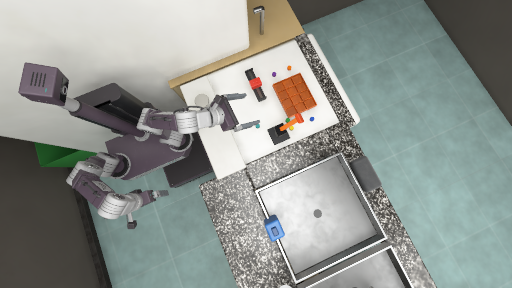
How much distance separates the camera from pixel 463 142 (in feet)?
6.614

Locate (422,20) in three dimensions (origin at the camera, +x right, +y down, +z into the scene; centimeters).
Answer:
(183.8, -136.3, 226.1)

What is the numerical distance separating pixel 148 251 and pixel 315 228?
1614 mm

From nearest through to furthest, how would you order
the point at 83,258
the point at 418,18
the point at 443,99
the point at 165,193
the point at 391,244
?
the point at 165,193 → the point at 391,244 → the point at 83,258 → the point at 443,99 → the point at 418,18

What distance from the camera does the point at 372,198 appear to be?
1081 mm

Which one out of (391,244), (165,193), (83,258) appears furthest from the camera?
(83,258)

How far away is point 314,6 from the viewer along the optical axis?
2058mm

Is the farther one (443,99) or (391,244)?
(443,99)

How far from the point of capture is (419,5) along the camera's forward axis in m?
2.295

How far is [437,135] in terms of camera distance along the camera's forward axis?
2.031 metres

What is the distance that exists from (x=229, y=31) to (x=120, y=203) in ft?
3.048

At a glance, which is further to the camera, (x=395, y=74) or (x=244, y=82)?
(x=395, y=74)

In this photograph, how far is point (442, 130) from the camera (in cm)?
203.9

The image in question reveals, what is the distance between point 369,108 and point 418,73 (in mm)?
670

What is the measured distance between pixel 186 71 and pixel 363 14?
2.176m

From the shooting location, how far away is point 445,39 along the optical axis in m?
2.217

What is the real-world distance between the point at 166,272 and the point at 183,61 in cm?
179.7

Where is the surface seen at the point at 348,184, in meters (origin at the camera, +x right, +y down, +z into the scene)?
(0.493, 0.216, 1.093)

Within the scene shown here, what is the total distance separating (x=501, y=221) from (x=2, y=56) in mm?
3509

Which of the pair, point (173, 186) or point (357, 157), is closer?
point (357, 157)

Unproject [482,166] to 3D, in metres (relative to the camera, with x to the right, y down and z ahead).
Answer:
(2.182, 0.217, 1.973)

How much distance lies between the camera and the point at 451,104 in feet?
6.845

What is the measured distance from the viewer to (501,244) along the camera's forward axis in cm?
184.8
